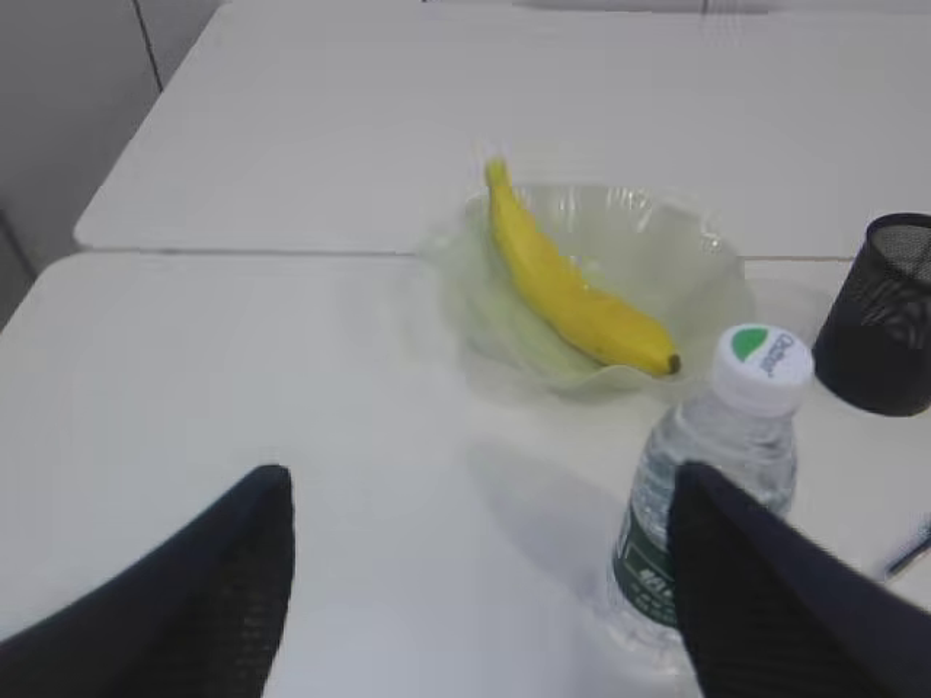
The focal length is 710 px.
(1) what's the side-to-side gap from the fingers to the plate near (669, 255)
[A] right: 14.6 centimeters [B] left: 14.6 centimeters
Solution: A
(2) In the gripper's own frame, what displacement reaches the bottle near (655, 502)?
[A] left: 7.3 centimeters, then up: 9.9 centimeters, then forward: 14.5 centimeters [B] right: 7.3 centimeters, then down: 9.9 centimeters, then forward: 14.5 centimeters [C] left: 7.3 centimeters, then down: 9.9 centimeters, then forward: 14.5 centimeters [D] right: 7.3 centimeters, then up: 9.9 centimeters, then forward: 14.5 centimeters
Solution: B
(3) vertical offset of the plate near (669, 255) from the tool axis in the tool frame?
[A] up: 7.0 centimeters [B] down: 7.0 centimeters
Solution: B
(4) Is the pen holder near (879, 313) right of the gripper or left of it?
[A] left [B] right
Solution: B
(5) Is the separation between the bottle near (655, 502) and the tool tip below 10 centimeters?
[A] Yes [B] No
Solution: B
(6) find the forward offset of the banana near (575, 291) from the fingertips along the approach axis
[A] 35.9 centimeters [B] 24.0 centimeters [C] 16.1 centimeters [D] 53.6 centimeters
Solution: A
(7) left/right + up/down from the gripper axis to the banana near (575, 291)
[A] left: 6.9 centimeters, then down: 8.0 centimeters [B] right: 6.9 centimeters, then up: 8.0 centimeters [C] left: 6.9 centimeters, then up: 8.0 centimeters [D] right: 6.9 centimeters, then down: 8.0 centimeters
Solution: D
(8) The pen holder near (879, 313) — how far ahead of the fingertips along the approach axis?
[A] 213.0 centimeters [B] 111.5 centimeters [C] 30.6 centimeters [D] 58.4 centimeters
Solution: C
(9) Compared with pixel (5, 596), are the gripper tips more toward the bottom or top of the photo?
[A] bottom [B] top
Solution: B
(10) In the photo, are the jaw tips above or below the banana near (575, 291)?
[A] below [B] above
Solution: A
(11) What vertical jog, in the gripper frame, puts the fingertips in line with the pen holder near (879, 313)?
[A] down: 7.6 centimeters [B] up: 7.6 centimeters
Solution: A
